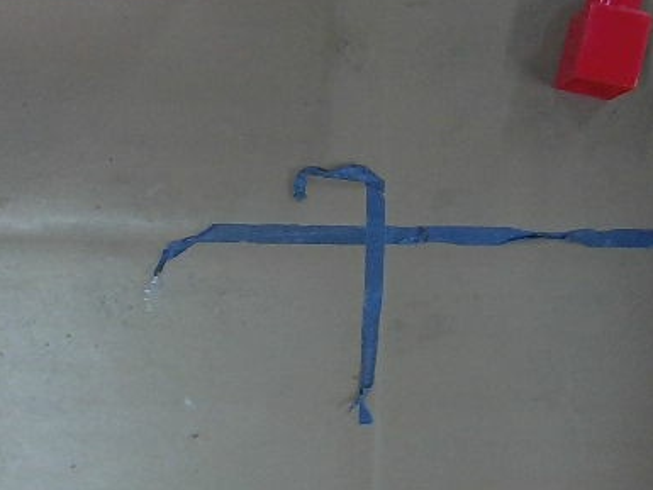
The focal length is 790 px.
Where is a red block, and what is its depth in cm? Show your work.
Location: (611, 29)
Opposite edges: (569, 24), (647, 43)
Span in pixels = sqrt((647 - 569)**2 + (43 - 24)**2) = 80 px
Actual span ~ 3.8 cm
Distance = focal length * actual span / span in pixels = 790 * 3.8 / 80 = 37.5 cm
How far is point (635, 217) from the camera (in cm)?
42.0
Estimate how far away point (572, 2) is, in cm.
41.2
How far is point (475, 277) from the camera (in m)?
0.422
